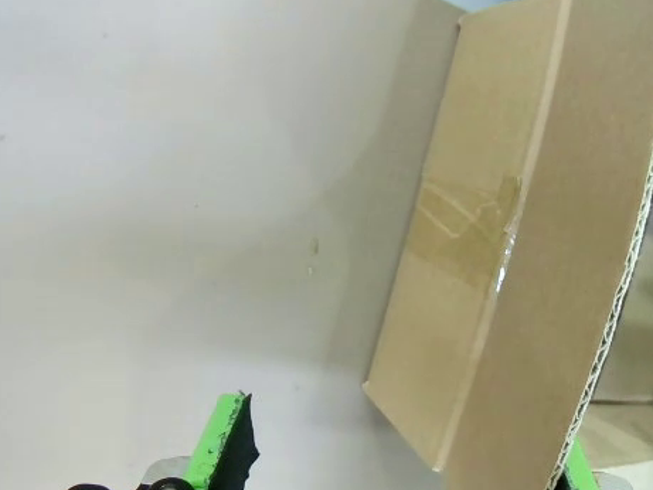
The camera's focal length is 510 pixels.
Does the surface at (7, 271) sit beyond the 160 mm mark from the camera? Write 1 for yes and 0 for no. 1
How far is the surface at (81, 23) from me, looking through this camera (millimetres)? 241 mm
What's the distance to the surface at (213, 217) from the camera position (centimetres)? 28.3 cm
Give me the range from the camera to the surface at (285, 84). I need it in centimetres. 28.1 cm
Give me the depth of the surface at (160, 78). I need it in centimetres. 26.0 cm
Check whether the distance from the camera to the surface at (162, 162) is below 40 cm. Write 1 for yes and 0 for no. 1
